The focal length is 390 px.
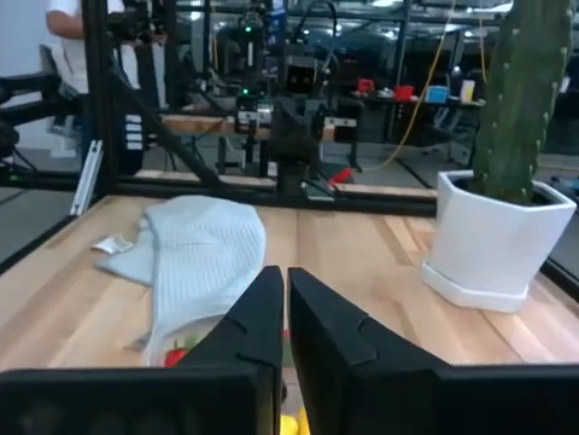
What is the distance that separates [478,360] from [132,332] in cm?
33.4

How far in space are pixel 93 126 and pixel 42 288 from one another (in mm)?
361

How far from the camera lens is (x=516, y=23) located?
38.5cm

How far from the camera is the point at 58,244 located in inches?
20.51

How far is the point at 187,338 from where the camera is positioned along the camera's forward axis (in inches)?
13.20

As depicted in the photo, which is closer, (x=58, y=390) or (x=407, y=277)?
(x=58, y=390)

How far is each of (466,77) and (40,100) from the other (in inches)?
150.33

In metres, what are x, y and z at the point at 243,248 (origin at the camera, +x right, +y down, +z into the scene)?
(-0.065, 0.042, 0.538)

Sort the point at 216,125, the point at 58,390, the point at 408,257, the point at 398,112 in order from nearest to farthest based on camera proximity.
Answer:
the point at 58,390, the point at 408,257, the point at 216,125, the point at 398,112

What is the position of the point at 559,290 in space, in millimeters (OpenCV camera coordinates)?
(336, 91, 517)

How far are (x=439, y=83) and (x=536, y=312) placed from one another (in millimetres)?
3932

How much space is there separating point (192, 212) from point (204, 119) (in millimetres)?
1224

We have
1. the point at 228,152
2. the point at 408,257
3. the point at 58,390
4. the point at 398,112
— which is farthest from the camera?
the point at 398,112

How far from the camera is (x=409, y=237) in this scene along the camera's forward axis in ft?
2.080

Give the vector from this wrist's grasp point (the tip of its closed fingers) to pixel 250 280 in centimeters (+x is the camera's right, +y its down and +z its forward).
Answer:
(-4.8, 5.7, 35.5)

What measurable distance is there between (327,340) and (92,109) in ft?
2.409

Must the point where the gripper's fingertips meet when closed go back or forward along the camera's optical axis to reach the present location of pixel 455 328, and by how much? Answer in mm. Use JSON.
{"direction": "forward", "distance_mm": 320}

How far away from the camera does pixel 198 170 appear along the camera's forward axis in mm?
731

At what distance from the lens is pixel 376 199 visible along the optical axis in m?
0.750

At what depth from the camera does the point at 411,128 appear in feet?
12.830

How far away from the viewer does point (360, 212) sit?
72.1 centimetres

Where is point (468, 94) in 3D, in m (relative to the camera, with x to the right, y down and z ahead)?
(1.595, -1.098, 3.630)

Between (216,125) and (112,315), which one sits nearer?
(112,315)

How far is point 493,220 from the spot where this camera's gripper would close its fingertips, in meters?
0.377

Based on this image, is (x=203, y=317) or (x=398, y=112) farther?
(x=398, y=112)

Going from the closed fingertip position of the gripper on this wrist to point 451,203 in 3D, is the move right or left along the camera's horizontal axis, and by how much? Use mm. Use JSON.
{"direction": "right", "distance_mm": 177}

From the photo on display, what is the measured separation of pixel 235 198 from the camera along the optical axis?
729 millimetres
